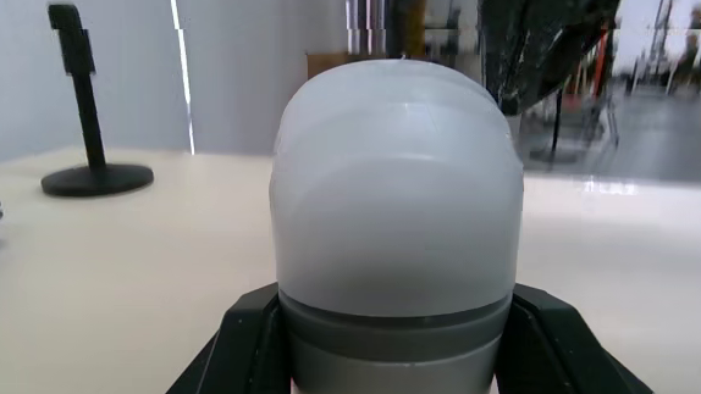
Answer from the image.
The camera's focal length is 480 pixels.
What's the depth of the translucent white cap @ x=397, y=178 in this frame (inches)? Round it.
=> Roughly 3 inches
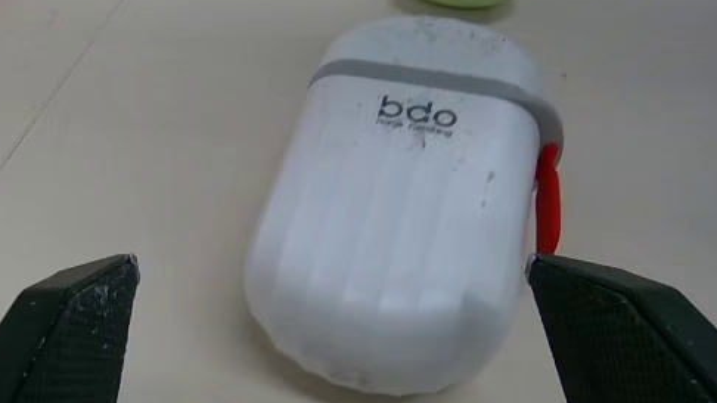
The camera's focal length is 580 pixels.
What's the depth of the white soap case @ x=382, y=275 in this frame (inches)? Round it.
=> Roughly 5 inches
